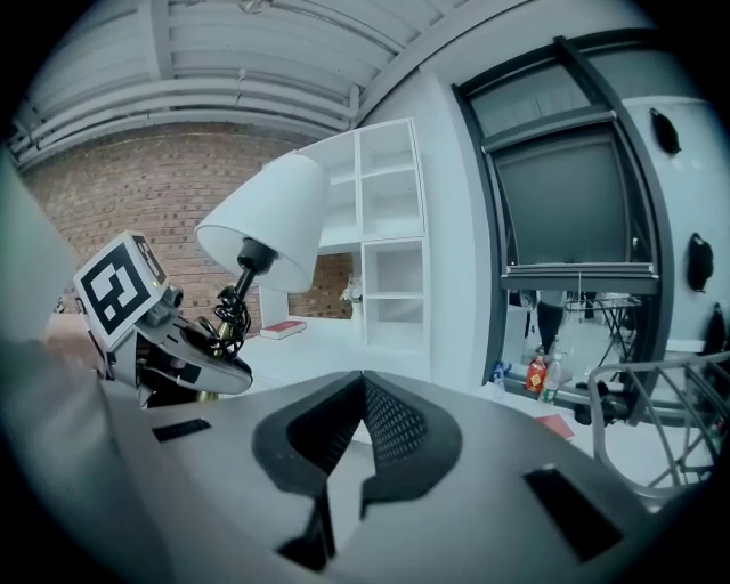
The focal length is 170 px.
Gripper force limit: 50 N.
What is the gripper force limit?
50 N
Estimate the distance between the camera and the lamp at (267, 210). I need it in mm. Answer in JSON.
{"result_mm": 145}
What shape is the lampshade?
A tapered cone with a cut-off top
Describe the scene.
A fisheye view shows a room with a brick wall, a white shelving unit and a desk lamp with a white shade. A gripper is in the foreground, and another device with a black-and-white marker cube is on the left. On the right are a dark-framed window, some bottles and a metal-framed chair.
